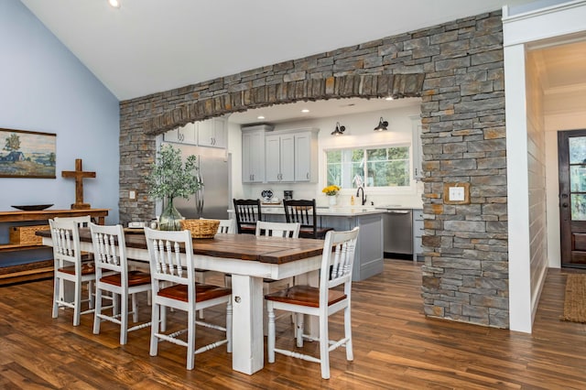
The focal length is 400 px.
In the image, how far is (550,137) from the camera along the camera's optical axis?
19.4ft

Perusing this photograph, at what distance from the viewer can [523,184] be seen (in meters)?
3.14

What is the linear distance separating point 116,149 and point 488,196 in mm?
5461

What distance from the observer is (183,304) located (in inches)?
103

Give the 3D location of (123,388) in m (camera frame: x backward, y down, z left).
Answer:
(-2.30, 1.10, 0.97)

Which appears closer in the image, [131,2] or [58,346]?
[58,346]

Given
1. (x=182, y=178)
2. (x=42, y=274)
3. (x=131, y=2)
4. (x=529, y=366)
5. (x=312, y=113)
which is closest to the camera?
(x=529, y=366)

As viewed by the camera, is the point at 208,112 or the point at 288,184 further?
the point at 288,184

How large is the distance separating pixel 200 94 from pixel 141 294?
2581 mm

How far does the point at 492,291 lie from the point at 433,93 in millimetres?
1723

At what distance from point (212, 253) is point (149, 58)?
12.2ft

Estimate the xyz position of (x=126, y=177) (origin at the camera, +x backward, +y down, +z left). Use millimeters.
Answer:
(-6379, -281, 2618)

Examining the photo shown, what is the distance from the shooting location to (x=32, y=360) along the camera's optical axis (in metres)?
2.71

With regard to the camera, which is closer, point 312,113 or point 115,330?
point 115,330

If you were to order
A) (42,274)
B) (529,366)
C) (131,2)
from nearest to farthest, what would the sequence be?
(529,366), (131,2), (42,274)

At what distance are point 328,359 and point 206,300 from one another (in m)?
0.87

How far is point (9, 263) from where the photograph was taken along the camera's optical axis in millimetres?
5312

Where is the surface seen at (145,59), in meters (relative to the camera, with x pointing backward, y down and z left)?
(-5.30, -1.78, 1.94)

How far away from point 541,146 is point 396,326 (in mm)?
3166

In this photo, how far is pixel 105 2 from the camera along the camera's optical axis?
4699 millimetres

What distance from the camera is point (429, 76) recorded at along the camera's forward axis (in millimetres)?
3539

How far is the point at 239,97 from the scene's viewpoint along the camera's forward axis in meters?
4.82

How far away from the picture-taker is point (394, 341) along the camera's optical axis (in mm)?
3000
